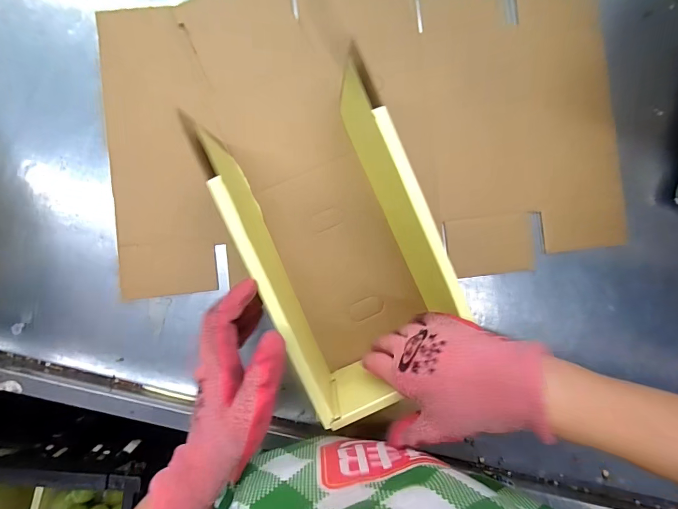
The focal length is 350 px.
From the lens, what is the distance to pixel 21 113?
1.263 ft

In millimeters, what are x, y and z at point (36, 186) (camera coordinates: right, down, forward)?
(-328, -74, 378)

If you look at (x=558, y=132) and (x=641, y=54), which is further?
(x=641, y=54)

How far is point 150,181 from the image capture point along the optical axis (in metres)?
0.382

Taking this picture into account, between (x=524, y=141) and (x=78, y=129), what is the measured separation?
49.5cm

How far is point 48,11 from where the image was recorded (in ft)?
1.255

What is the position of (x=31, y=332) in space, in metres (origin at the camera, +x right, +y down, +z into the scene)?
(-0.333, 0.085, 0.378)

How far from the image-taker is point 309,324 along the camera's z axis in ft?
1.276

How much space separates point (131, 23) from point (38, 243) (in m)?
0.259

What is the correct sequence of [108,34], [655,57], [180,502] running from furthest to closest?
[655,57] > [108,34] > [180,502]

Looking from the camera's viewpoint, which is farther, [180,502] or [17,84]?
[17,84]

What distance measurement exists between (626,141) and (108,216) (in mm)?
653

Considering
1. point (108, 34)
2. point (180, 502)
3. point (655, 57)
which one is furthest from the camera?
point (655, 57)

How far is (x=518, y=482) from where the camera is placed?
38.9 centimetres

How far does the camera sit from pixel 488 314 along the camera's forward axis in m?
0.401

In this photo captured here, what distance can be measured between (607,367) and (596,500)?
0.149m

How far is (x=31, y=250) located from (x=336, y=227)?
0.334 metres

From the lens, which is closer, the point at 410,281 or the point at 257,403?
the point at 257,403

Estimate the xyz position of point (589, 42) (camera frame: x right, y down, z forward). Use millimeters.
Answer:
(277, -234, 385)

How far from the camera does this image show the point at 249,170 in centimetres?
38.1

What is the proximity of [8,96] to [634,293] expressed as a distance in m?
0.743

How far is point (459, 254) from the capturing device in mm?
399

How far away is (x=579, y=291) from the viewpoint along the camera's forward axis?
0.403 meters
